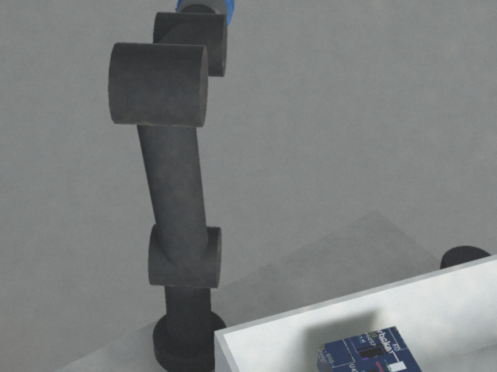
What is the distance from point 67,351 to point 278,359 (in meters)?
1.409

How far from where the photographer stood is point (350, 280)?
1312 mm

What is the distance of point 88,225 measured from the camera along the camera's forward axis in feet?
9.014

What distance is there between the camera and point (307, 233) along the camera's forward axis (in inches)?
107.18

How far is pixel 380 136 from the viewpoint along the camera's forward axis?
310.2cm

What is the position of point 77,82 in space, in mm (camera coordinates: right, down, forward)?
(-629, -381, 3353)

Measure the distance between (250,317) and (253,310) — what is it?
0.014 m

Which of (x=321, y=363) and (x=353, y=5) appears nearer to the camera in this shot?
(x=321, y=363)

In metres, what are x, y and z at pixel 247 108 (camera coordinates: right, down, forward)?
(-0.004, -0.276, 3.231)

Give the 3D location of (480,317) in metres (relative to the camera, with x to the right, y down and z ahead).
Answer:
(0.296, 0.168, 1.166)

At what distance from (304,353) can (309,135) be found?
2.065m

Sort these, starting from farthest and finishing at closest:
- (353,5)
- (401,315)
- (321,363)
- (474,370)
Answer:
1. (353,5)
2. (474,370)
3. (401,315)
4. (321,363)

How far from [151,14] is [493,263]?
285.1cm

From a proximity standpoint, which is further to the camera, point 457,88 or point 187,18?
point 457,88

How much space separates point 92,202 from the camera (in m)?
2.828

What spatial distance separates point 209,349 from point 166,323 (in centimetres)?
7.3

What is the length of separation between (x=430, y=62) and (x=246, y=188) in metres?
1.032

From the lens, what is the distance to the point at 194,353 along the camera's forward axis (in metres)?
1.161

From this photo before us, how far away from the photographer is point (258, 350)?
1.048 meters

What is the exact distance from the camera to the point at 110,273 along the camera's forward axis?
8.497ft

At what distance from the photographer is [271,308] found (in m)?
1.269

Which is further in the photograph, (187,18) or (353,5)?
(353,5)

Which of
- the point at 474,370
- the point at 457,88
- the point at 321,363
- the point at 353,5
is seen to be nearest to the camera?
the point at 321,363
